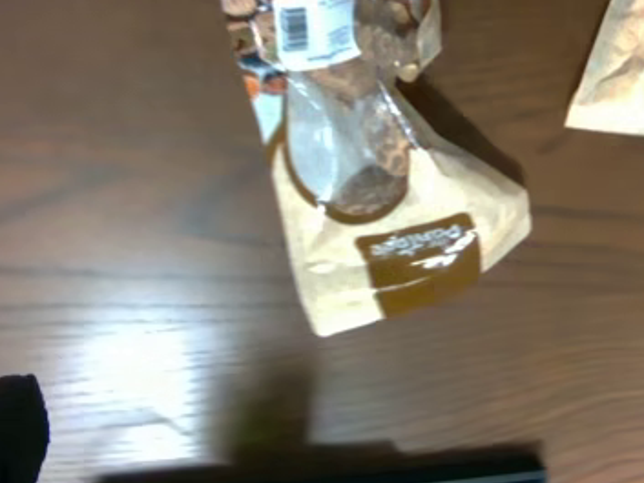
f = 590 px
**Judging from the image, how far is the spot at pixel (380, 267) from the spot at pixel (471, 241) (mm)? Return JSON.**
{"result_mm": 55}

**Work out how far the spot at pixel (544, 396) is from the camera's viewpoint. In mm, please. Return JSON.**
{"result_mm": 400}

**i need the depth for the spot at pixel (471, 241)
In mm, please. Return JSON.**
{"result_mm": 339}

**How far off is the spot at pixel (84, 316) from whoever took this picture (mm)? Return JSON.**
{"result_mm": 369}

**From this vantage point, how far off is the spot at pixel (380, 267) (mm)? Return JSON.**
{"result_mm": 349}

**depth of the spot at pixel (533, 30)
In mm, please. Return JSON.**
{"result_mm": 350}

